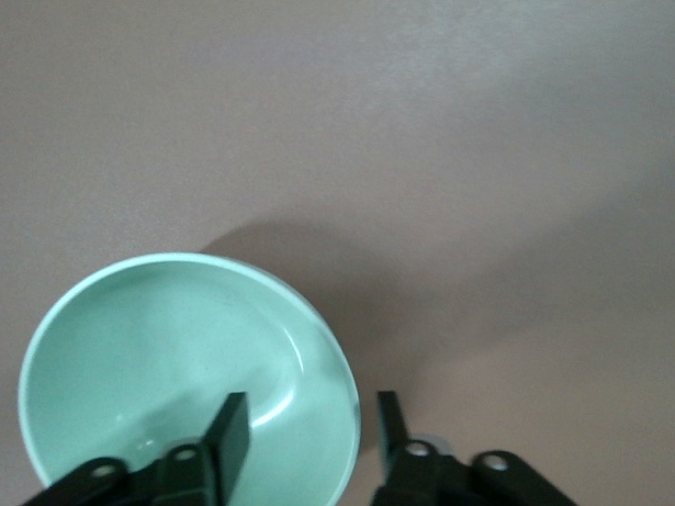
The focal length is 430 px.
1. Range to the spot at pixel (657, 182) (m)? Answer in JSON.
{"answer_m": 0.198}
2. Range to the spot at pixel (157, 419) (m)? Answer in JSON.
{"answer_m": 0.189}
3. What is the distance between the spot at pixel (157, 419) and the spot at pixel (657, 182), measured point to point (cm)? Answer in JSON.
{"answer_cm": 25.6}
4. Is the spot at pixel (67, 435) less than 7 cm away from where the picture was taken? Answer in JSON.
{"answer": false}
